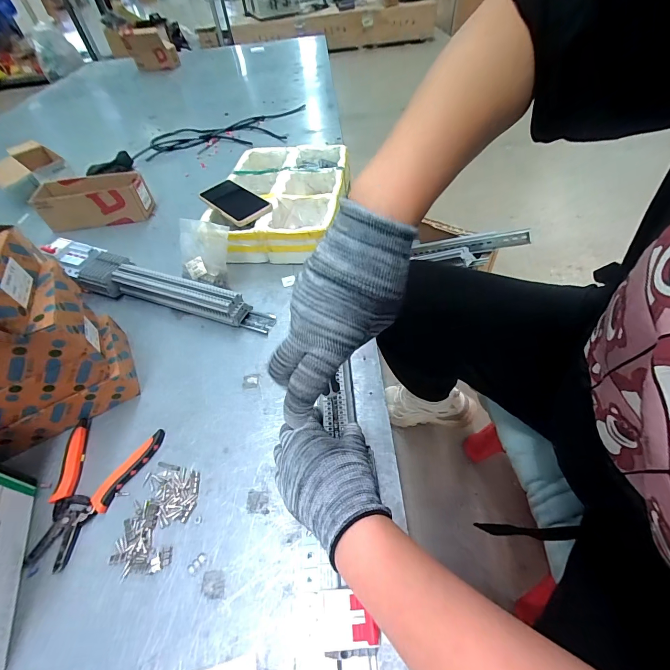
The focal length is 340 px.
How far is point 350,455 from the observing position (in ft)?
0.94

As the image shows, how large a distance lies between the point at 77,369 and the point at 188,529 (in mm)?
233

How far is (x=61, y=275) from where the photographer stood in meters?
0.42

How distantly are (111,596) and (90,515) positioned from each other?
8.9 cm

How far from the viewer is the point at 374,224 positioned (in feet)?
0.74

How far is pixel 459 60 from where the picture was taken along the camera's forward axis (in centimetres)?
22.7

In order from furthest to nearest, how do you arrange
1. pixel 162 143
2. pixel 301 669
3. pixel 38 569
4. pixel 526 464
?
pixel 162 143, pixel 526 464, pixel 38 569, pixel 301 669

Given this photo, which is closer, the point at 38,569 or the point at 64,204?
the point at 38,569

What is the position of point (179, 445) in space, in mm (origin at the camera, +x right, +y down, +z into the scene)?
(-197, 141, 427)

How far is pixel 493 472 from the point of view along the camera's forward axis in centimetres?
76.8

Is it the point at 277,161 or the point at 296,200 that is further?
the point at 277,161

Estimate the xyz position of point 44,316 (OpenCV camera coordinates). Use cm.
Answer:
(-31.6, -2.0, 36.6)

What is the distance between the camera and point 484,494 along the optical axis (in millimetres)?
738

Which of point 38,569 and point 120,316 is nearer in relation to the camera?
point 38,569

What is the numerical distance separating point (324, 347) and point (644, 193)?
5.512 ft

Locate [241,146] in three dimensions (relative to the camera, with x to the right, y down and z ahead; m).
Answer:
(-0.278, -0.561, 1.001)

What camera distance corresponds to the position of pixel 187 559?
1.133 feet

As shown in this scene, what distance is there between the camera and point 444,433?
83.5 cm

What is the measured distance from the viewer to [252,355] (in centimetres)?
50.5

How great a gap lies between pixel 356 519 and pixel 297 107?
1.37 meters

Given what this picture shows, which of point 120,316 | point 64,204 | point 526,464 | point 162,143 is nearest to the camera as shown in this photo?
point 526,464

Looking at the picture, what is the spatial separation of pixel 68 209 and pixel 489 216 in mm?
1441

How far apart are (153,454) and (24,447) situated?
17.3cm
